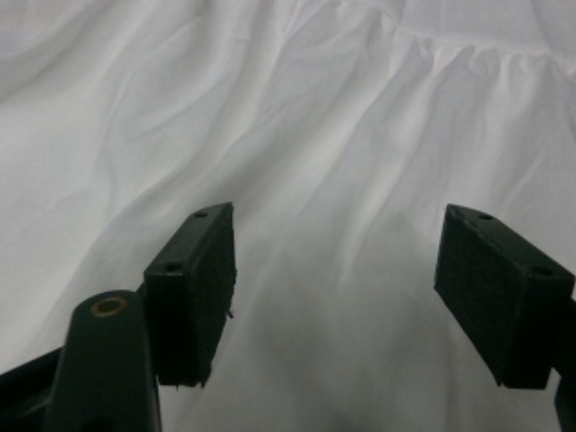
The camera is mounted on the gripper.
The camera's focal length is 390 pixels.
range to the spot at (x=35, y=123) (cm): 16
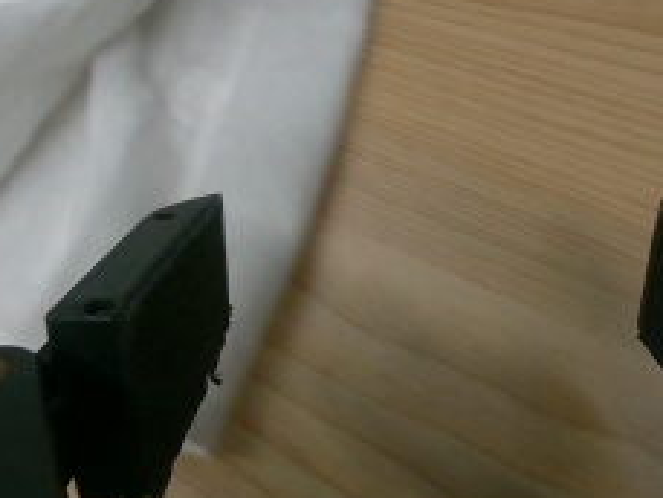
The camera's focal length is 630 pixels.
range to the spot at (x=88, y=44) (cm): 19
